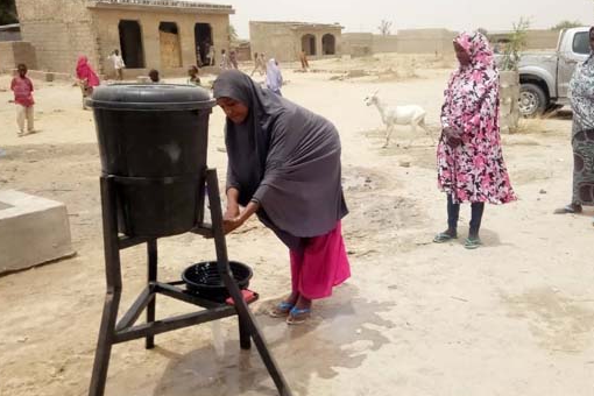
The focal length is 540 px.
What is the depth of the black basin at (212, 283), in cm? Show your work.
Edge pixels: (181, 276), (252, 276)
Physical size ≈ 38.8 cm
Size in the image = 252 - 181 = 71 px
Distance from the camera = focal length * physical size / size in the image = 540 * 38.8 / 71 = 295.1 cm
